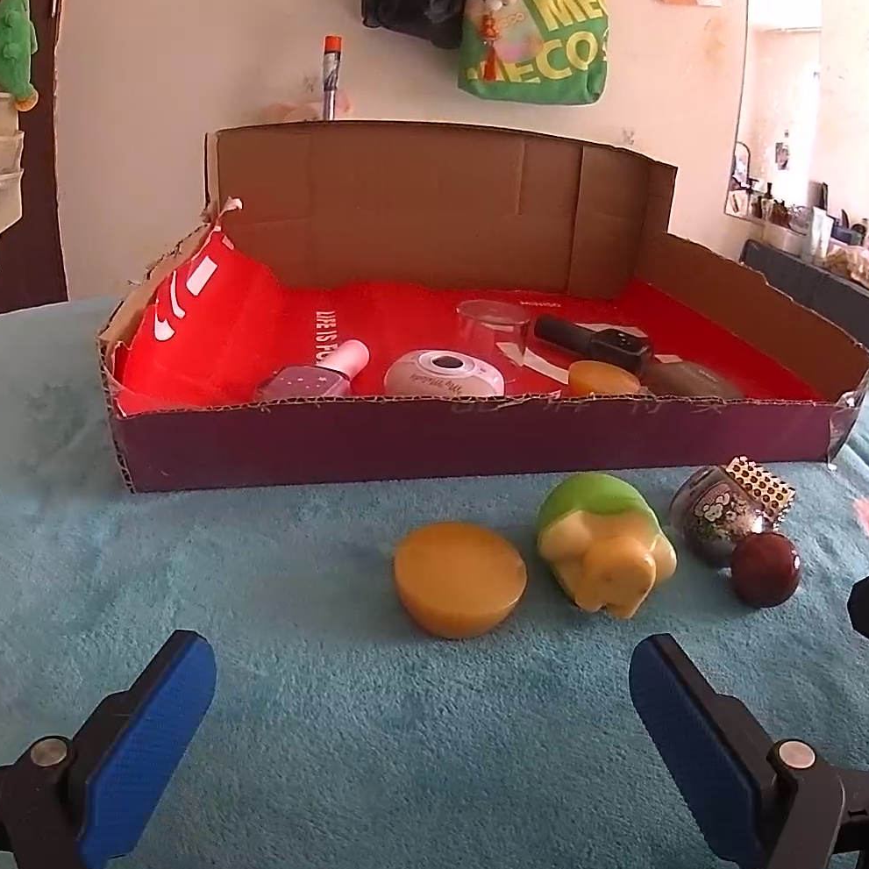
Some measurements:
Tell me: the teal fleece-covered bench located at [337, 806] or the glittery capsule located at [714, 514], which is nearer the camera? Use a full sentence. Comparing the teal fleece-covered bench located at [337, 806] with the glittery capsule located at [714, 514], the nearer to the camera is the teal fleece-covered bench.
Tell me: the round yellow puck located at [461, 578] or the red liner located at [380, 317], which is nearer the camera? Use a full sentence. Comparing the round yellow puck located at [461, 578] with the red liner located at [380, 317], the nearer to the camera is the round yellow puck.
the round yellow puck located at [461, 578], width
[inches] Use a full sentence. In reality, the round yellow puck located at [461, 578] is 1.5 in wide.
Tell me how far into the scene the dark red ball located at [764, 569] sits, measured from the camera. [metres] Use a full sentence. In camera coordinates, the dark red ball located at [764, 569] has a depth of 0.152 m.
